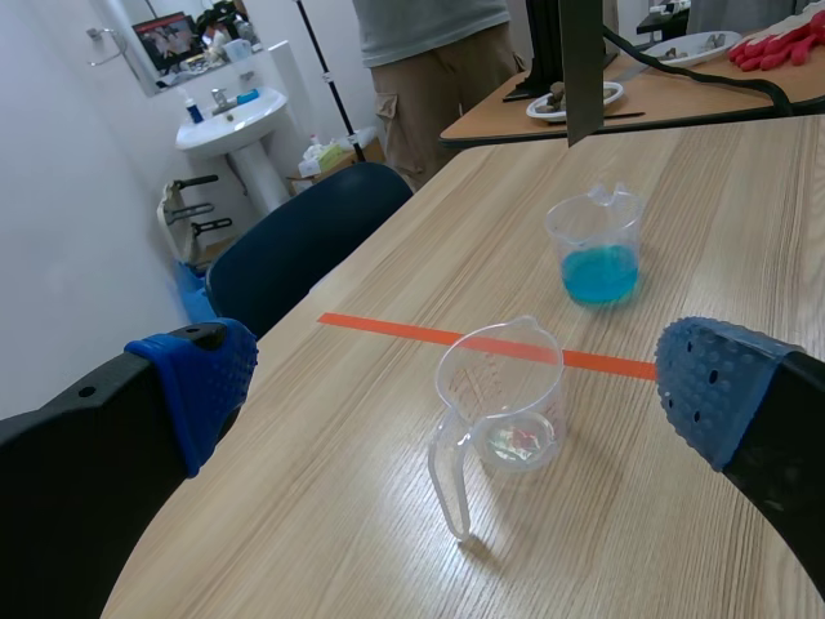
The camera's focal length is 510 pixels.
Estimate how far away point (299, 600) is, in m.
0.366
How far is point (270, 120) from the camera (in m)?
2.314
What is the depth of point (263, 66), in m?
2.357
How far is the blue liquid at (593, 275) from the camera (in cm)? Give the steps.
Real size ≈ 7.1 cm
Edge pixels: (562, 279), (636, 270)
Apparent size = √((636 - 562)² + (279 - 270)²) = 75 px
Depth = focal length · real size / apparent size = 510 · 7.1 / 75 = 48.3 cm
